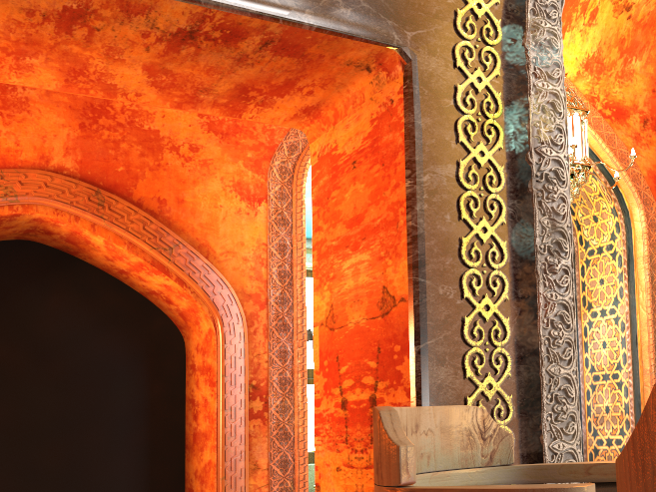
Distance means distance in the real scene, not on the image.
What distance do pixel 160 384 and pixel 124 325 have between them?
54 cm

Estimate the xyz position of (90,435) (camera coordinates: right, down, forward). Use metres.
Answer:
(-1.75, 1.45, 6.78)

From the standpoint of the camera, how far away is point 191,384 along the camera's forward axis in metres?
6.97

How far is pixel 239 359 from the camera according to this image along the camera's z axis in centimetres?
646

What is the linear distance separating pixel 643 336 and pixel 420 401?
17.8 feet

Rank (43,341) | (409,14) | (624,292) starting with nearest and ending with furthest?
(409,14) → (43,341) → (624,292)

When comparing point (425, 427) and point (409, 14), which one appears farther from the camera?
point (409, 14)

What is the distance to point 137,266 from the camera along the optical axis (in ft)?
21.5

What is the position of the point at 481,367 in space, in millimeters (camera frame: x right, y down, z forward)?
(657, 517, 3557)

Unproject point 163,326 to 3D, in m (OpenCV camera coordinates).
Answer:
(-1.29, 0.66, 7.15)

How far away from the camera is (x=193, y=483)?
6.75 metres

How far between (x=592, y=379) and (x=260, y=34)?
6.40 m

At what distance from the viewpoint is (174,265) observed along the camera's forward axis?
6.41 m

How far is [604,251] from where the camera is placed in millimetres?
8759

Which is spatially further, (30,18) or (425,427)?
(30,18)

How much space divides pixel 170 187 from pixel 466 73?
10.7ft

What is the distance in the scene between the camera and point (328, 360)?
428 centimetres

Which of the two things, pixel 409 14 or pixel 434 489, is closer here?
pixel 434 489

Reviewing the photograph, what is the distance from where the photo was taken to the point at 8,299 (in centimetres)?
677

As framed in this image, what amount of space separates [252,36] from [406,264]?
1.12 m

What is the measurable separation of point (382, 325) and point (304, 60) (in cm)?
121

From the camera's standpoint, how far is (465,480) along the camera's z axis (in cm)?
211

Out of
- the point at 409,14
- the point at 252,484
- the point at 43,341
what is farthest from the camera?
the point at 43,341
